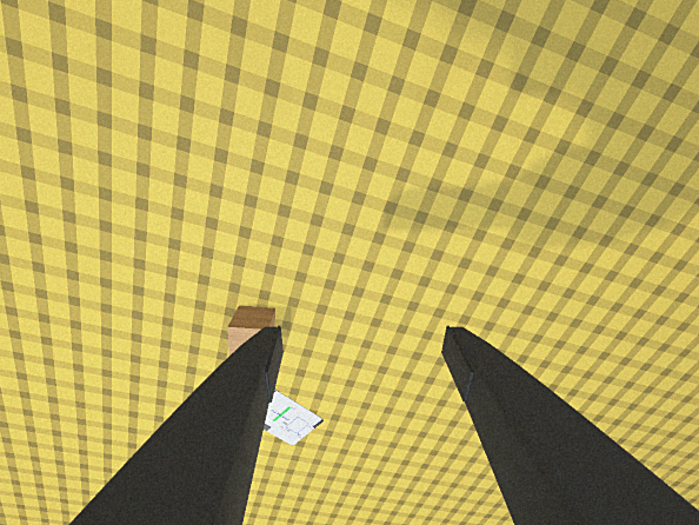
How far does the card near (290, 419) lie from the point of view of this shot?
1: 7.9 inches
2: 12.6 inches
2
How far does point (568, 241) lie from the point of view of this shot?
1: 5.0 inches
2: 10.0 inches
2
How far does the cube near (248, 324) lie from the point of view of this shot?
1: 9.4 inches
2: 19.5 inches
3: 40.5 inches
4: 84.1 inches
1
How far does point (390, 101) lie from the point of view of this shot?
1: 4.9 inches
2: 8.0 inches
2
